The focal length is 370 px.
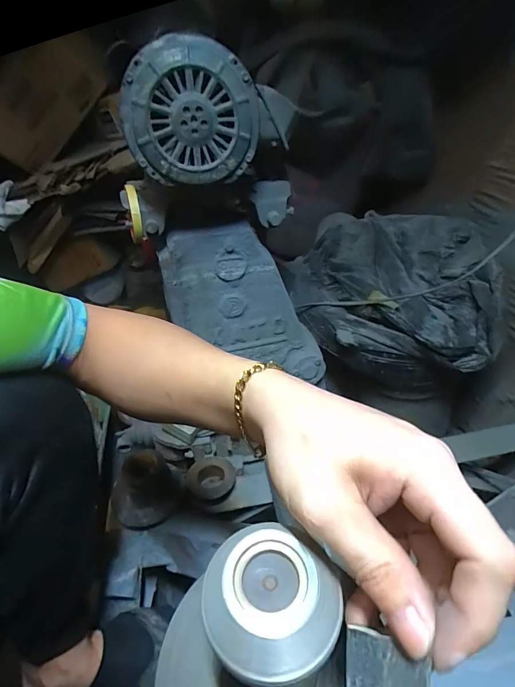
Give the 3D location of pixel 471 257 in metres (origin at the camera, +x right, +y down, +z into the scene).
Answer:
(0.454, -0.182, 0.784)

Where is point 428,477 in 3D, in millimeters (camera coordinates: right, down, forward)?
(66, 51, 141)

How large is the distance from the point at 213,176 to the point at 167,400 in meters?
0.336

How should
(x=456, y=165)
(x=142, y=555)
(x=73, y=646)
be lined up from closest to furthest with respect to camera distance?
(x=73, y=646) → (x=142, y=555) → (x=456, y=165)

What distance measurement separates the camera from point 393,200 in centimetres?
111.1

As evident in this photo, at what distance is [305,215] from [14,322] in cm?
101.0

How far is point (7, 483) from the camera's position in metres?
0.262

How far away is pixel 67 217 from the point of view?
1024mm

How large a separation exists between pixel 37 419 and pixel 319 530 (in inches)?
8.88

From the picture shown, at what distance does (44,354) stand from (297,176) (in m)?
0.920

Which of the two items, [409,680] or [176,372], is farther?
[176,372]

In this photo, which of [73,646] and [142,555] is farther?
[142,555]

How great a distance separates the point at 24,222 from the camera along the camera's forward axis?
1243mm

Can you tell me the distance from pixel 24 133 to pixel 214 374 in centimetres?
98.6

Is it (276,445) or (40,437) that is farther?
(40,437)

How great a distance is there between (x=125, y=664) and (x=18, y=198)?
36.64 inches

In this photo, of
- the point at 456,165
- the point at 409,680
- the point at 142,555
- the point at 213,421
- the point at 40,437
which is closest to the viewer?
the point at 409,680

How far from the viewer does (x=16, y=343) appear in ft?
0.839

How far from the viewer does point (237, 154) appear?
478mm

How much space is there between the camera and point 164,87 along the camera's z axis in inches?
16.62

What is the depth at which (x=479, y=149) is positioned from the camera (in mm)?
951

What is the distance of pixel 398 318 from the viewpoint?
697 mm

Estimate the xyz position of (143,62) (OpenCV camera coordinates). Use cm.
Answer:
(-12.9, -31.7, 41.6)
